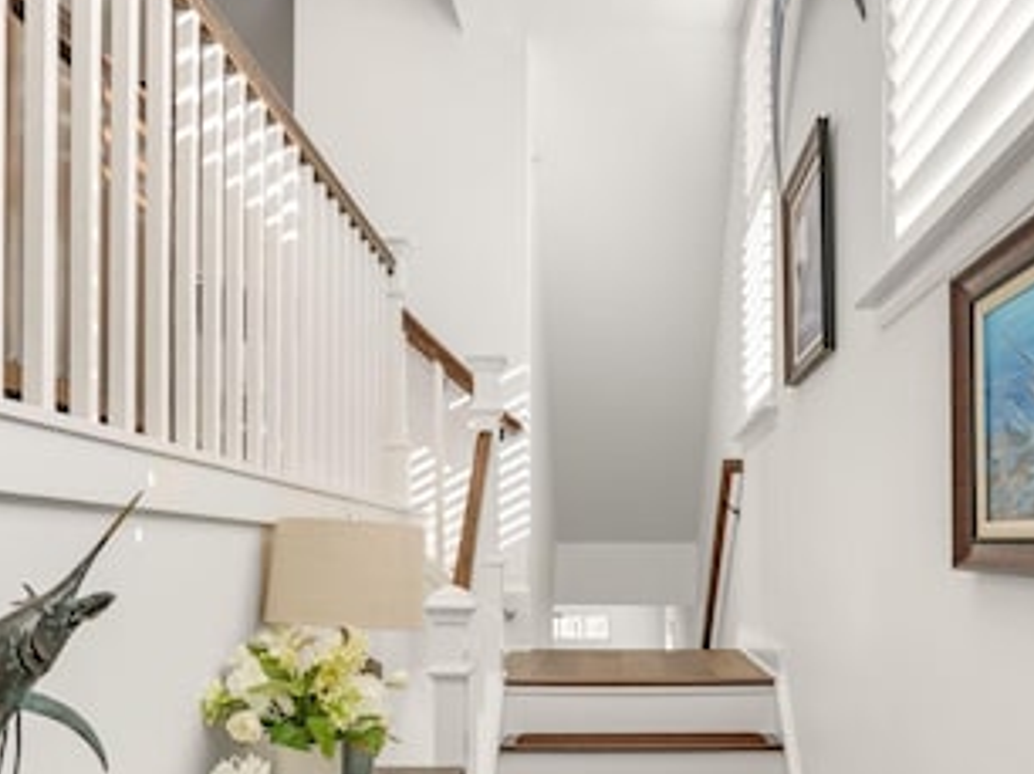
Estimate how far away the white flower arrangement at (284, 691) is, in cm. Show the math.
Endpoints: (203, 693), (385, 693)
Physical size ≈ 32.0 cm
Size in the image = 385 − 203 = 182 px
Focal length ≈ 1070 px
Distance from the camera = focal length × physical size / size in the image = 1070 × 32.0 / 182 = 188.1 cm
